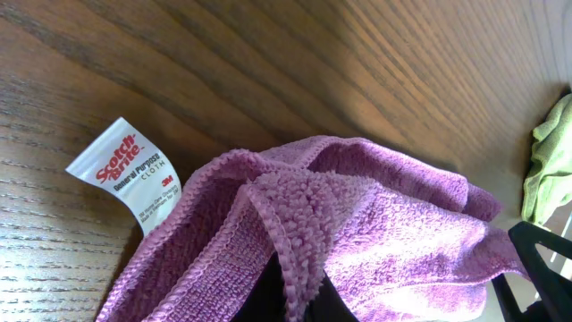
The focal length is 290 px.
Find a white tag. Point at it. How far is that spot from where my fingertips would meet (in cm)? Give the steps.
Where the fingertips would meet: at (285, 264), depth ≈ 9.5 cm
White tag: at (121, 164), depth ≈ 9.4 cm
Forward = object depth − fingertip depth = 9.4 − 9.5 = -0.1 cm
Right of the fingertips ≈ -5.3 cm
Down from the fingertips ≈ -3.3 cm
Total distance = √(forward² + right² + down²) = √((-0.1)² + (-5.3)² + (-3.3)²) = 6.2 cm
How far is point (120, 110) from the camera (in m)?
0.09
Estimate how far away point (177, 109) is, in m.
0.10
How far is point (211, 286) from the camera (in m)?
0.10
